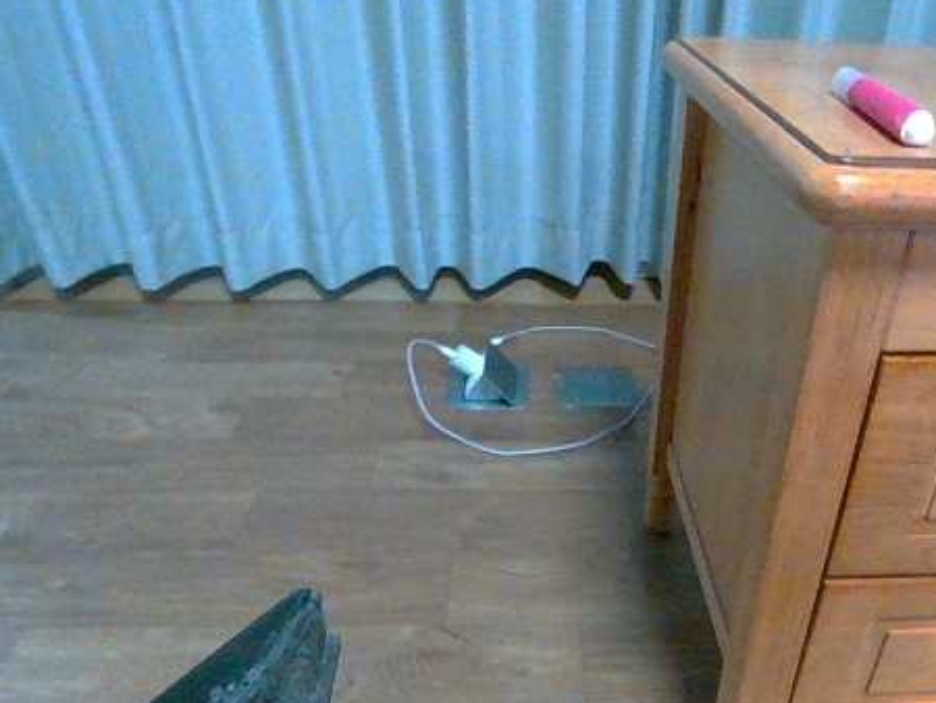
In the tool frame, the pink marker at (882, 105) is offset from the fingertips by 13.8cm right, 1.5cm up and 35.9cm forward.
